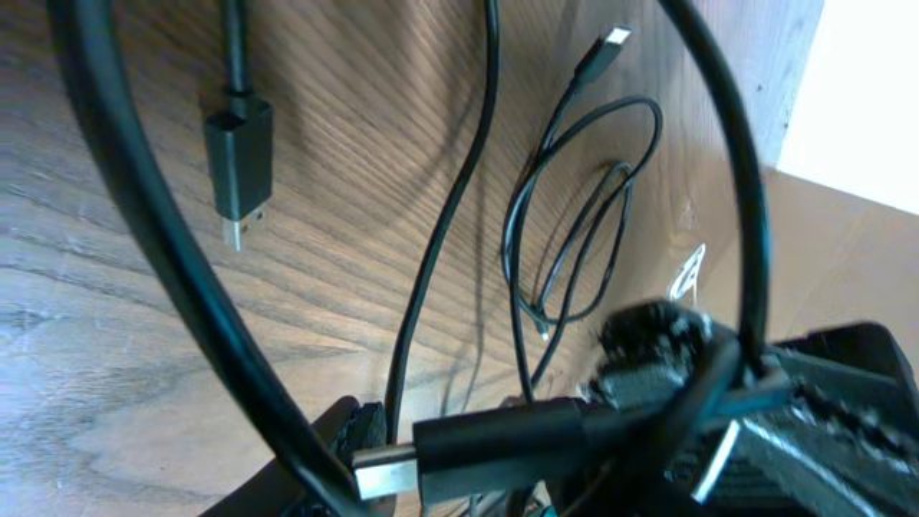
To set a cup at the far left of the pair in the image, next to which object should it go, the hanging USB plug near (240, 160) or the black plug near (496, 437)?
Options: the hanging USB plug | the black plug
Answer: the hanging USB plug
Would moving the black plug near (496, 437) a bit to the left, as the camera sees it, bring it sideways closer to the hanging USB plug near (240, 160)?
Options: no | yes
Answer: yes
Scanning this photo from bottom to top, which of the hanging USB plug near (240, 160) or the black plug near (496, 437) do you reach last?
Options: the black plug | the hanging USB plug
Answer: the hanging USB plug
